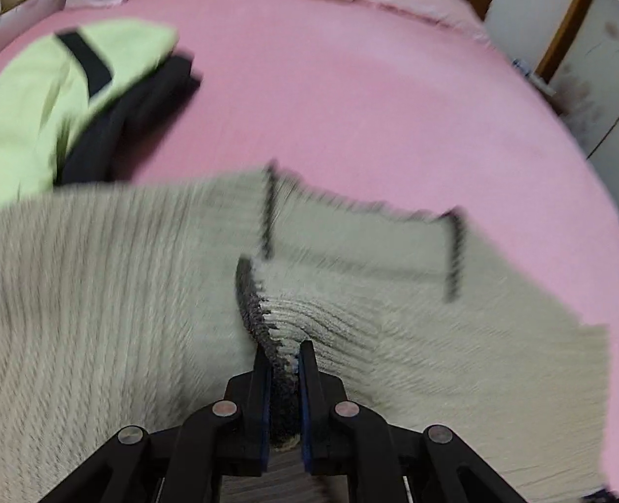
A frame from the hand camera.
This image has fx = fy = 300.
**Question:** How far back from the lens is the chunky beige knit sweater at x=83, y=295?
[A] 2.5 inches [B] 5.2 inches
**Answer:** [B] 5.2 inches

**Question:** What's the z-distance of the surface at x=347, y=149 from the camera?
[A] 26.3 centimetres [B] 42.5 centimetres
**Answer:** [A] 26.3 centimetres

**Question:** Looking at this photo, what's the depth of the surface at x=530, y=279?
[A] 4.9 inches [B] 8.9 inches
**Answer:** [B] 8.9 inches

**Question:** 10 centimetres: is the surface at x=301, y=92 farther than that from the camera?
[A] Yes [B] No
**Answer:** [A] Yes

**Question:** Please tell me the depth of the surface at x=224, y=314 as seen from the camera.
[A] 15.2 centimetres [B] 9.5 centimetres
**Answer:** [A] 15.2 centimetres

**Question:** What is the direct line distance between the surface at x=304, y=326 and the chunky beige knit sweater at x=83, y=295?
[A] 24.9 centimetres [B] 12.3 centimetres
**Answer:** [B] 12.3 centimetres

